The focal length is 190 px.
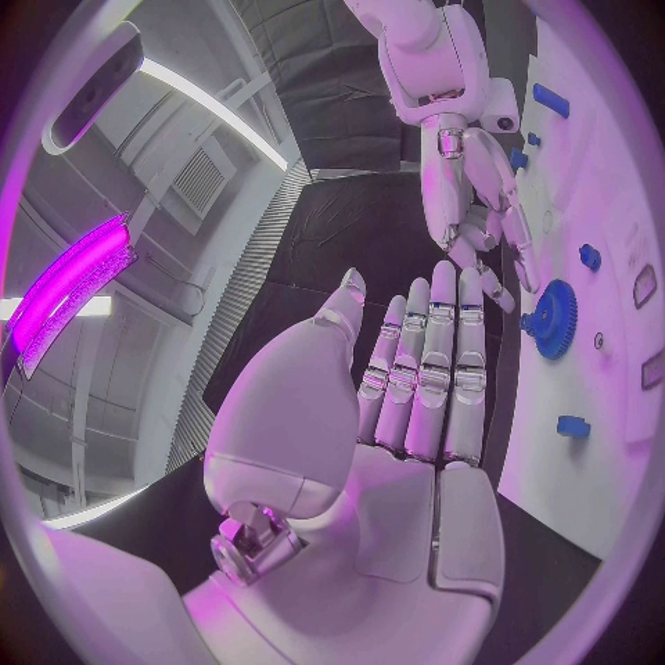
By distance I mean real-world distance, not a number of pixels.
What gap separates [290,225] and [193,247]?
1.174m

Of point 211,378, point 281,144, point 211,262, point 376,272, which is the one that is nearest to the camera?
point 376,272

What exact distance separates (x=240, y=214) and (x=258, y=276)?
33.49 inches

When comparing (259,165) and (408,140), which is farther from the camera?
(259,165)

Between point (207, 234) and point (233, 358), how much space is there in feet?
4.349

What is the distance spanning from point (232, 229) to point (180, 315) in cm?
83.3

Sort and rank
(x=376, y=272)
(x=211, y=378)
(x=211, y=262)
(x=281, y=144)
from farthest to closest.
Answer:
(x=281, y=144) → (x=211, y=262) → (x=211, y=378) → (x=376, y=272)

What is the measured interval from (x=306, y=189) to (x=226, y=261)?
2.854ft

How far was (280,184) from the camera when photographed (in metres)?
1.648

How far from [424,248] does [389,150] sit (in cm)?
62.2

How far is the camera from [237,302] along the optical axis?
49.56 inches

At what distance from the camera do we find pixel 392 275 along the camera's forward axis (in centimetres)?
80.7

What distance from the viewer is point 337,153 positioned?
106.4 centimetres

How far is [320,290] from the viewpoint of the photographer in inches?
37.55

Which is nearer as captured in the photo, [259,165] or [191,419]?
[191,419]

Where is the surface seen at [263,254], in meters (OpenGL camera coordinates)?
(-0.547, 0.494, -1.313)

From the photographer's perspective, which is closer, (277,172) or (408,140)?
(408,140)

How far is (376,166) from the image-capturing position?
1049 mm

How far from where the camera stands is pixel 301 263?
107.5 centimetres

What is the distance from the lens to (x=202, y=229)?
156.3cm

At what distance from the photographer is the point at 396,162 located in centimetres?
96.6

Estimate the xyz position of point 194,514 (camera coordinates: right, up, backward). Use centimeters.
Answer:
(-62.3, -63.6, -53.7)

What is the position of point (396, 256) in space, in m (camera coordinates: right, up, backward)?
(0.286, 0.294, -0.820)
